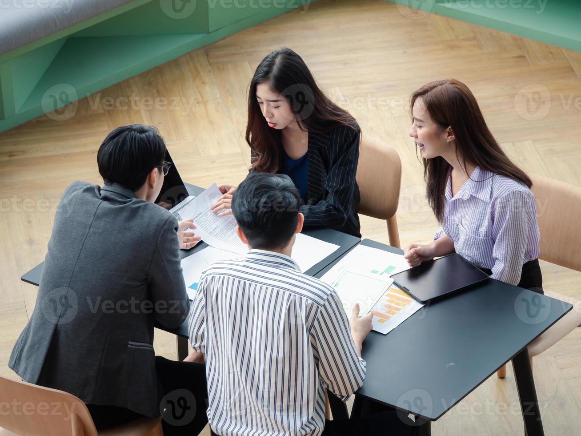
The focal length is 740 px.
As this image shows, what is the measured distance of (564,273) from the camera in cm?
342

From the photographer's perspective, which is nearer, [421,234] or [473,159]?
[473,159]

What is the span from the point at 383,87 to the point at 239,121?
38.8 inches

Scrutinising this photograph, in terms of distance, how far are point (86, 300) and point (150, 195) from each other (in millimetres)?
388

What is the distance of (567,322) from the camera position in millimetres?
2508

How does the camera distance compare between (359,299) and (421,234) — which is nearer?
(359,299)

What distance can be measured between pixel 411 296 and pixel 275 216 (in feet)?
2.02

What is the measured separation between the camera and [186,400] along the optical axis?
2.26 m

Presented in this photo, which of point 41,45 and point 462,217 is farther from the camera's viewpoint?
point 41,45

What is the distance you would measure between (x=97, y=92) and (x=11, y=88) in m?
0.57

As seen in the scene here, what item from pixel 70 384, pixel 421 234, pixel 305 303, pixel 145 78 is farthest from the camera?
pixel 145 78

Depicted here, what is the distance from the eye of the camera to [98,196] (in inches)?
82.1

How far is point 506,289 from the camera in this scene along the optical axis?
2.25 m

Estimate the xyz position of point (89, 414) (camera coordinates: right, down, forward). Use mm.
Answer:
(-514, 502, 1880)

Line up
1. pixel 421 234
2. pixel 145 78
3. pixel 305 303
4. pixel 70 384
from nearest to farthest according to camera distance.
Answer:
1. pixel 305 303
2. pixel 70 384
3. pixel 421 234
4. pixel 145 78

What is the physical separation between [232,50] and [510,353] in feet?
11.9

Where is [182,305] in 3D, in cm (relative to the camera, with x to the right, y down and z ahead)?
(-31, 25, 212)

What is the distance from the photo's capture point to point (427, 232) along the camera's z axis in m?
3.73

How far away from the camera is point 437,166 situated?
2605 mm

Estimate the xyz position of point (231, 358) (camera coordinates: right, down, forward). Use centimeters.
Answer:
(-15, 35, 181)

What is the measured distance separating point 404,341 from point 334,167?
0.89 m

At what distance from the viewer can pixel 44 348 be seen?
2.02 meters

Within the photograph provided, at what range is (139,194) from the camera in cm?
216
